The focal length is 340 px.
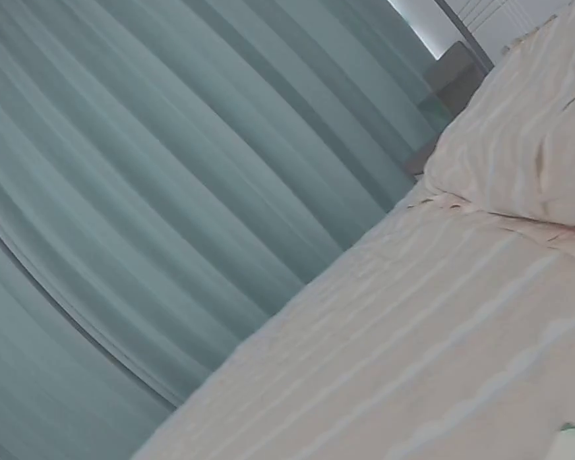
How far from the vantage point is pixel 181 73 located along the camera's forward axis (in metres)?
1.276

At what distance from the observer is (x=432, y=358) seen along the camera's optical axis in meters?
0.257

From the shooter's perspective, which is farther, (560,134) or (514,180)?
(514,180)

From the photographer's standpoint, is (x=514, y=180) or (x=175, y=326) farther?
(x=175, y=326)

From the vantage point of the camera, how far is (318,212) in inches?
51.04

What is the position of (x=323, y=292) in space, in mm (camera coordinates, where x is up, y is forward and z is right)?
(-143, 784, 80)

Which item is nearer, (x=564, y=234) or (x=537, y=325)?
(x=537, y=325)

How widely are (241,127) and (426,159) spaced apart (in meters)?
0.664

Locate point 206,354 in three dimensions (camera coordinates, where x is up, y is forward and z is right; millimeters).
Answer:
(-514, 1431, -366)

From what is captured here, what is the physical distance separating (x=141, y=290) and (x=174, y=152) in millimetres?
558

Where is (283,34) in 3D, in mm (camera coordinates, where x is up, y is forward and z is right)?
(714, 1242, -45)

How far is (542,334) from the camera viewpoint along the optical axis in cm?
17.8

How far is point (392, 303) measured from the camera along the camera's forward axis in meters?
0.421

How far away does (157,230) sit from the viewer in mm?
1374

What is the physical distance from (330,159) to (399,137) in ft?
0.928

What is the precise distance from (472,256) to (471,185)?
141 millimetres

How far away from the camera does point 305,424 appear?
1.134 feet

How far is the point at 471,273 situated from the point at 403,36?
1193mm

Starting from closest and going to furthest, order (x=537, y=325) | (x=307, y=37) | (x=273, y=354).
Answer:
(x=537, y=325), (x=273, y=354), (x=307, y=37)

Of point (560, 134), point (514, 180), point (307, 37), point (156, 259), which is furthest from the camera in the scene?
point (156, 259)

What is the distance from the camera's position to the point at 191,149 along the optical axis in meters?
1.315

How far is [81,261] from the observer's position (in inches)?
56.09

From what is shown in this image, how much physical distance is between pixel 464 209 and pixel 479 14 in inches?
22.85
